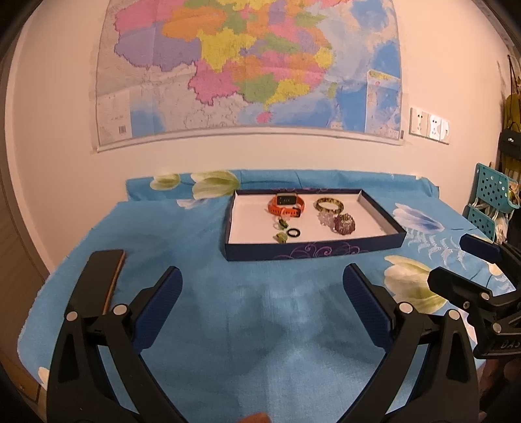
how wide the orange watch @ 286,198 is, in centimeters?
7.6
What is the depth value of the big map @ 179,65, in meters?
0.365
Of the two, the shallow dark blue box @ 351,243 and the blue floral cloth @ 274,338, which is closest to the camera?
blue floral cloth
